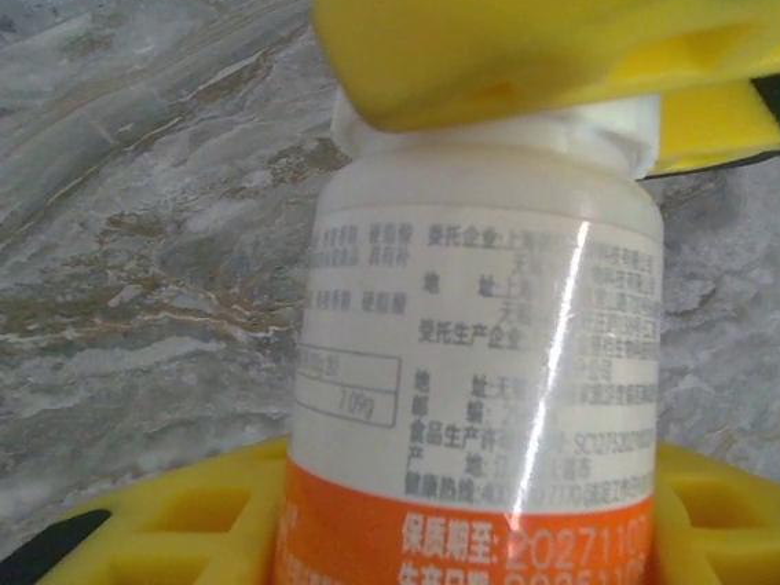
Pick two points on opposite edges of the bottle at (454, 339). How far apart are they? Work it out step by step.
Actual span ≈ 4.3 cm
Endpoints: (301, 336), (658, 345)
Span in the image = √((658 − 301)² + (345 − 336)²) = 357 px
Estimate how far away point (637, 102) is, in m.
0.063
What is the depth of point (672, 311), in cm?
30.3
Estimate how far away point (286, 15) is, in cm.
39.2
